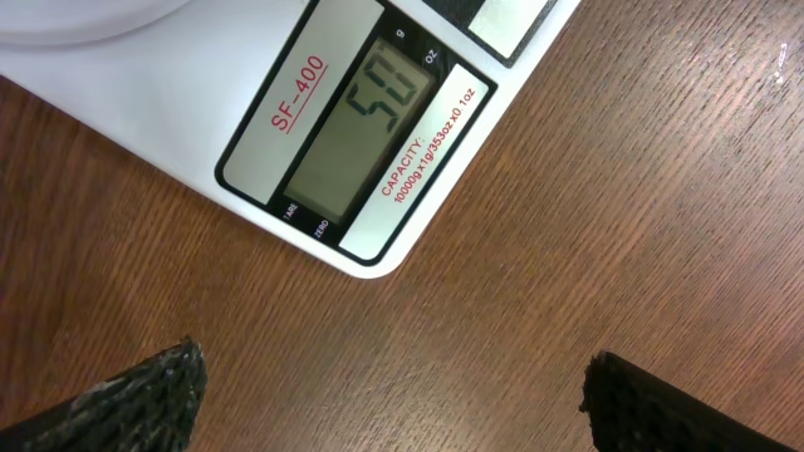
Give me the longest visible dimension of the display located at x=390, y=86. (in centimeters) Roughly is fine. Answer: 5 centimeters.
